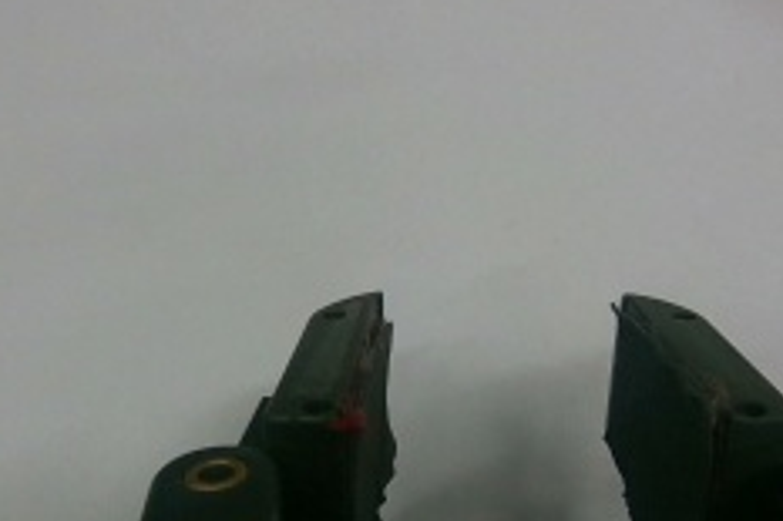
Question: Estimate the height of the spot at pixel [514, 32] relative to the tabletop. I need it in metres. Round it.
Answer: Around 0.00 m

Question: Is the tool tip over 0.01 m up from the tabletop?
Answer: Yes

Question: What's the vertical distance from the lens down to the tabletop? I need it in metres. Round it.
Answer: Around 0.11 m

